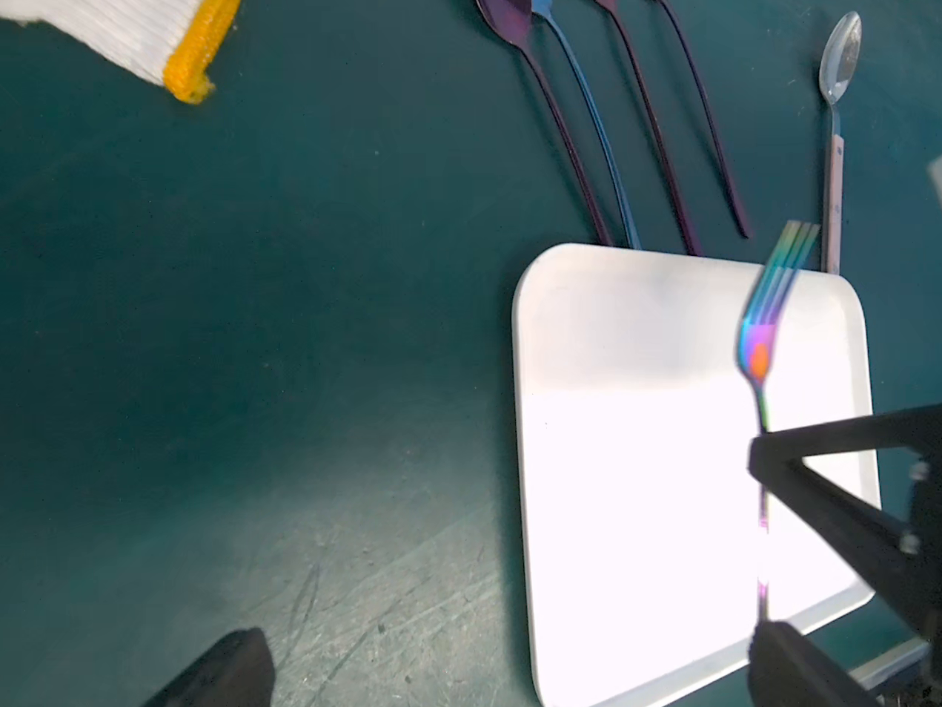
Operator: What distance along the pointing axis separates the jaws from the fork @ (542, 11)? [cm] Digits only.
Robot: 24
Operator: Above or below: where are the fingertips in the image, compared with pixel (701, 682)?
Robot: above
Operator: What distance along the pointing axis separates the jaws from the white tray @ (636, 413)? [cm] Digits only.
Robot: 16
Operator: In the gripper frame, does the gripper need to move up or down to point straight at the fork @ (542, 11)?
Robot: up
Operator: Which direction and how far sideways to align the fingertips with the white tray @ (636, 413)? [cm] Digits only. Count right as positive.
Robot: 7
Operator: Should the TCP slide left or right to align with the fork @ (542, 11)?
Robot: right
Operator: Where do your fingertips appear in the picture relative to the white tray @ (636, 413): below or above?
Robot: below
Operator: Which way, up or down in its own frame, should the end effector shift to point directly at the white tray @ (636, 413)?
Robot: down
